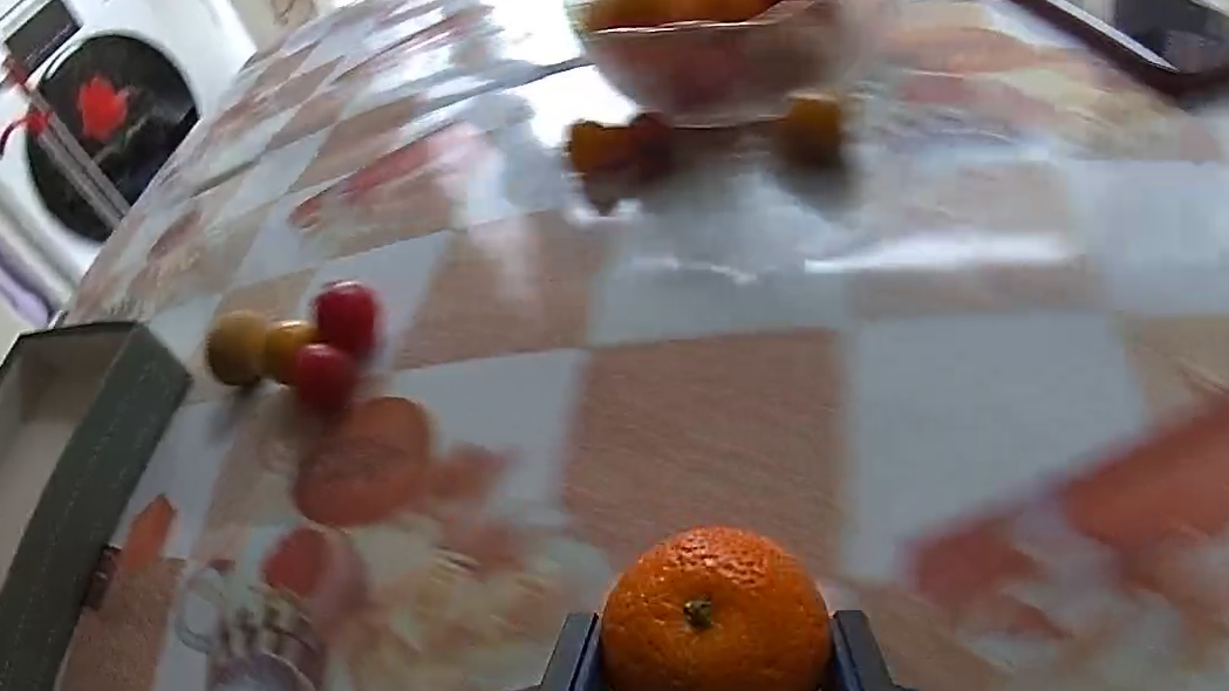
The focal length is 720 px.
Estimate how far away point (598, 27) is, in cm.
19.7
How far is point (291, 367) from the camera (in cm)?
19.3
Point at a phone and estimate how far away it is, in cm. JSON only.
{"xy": [1117, 6], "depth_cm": 21.0}
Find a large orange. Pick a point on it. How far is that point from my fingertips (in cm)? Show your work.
Where the fingertips would meet: at (717, 653), depth: about 12.9 cm
Large orange: at (715, 637), depth: about 10.1 cm
Forward = object depth - fingertip depth = 10.1 - 12.9 = -2.8 cm
Right of the fingertips: about -0.1 cm
Down from the fingertips: about -1.0 cm
Distance = sqrt(forward^2 + right^2 + down^2) = sqrt((-2.8)^2 + (-0.1)^2 + (-1.0)^2) = 3.0 cm
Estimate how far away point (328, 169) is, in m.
0.294
